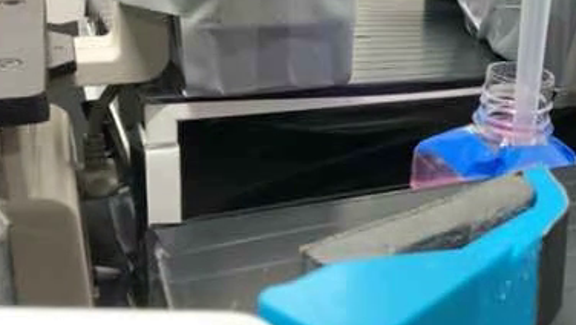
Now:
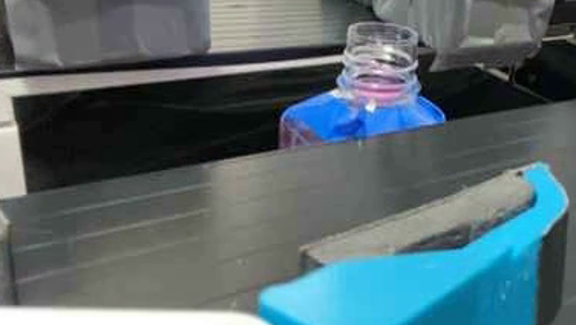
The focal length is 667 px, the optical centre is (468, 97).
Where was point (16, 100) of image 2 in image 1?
[181, 123]
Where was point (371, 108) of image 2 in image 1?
[505, 146]
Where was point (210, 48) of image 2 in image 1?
[350, 79]
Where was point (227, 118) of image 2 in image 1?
[332, 139]
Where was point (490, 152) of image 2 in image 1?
out of view
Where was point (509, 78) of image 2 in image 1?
out of view
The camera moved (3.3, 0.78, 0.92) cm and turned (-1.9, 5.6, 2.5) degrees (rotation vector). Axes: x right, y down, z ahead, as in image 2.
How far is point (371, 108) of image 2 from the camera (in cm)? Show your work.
Same point in image 1: (505, 146)
Lens distortion: small
Corrected for the turn = (505, 146) rotated by (1.9, -5.6, -2.5) degrees = (441, 124)
Shift in x = 441 − 371 = 70 px
Pixels from centre = 441 − 468 = -27 px
Depth = (focal length × move right − pixels from centre × move ahead) / shift = (667 × 3.3 − (-27) × 0.92) / 70 = (2201.1 − (-24.84)) / 70 = 2225.94 / 70 = 31.8 cm
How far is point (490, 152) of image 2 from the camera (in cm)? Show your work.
Same point in image 1: out of view, so can't triangulate
Depth by eye ≈ 28.4 cm
